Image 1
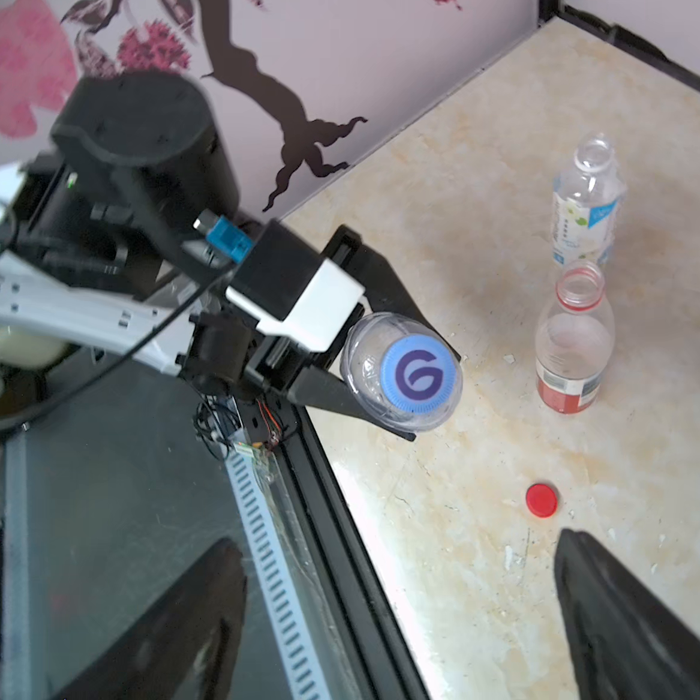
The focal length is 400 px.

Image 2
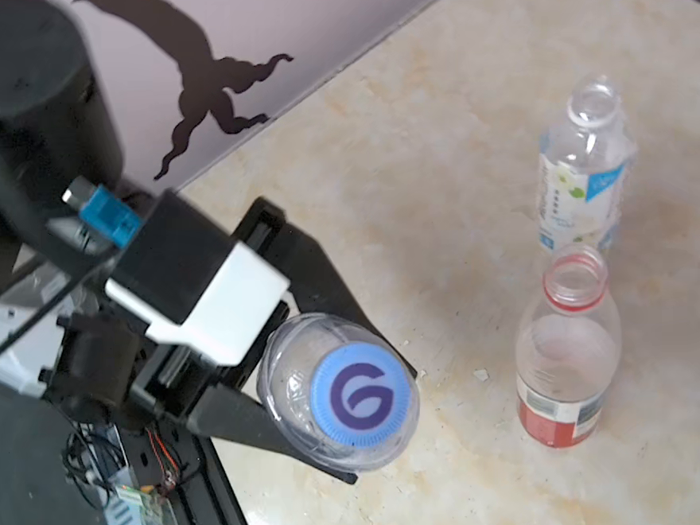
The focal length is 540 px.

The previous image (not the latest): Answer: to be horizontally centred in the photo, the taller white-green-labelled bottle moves left.
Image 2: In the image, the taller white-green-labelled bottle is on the right.
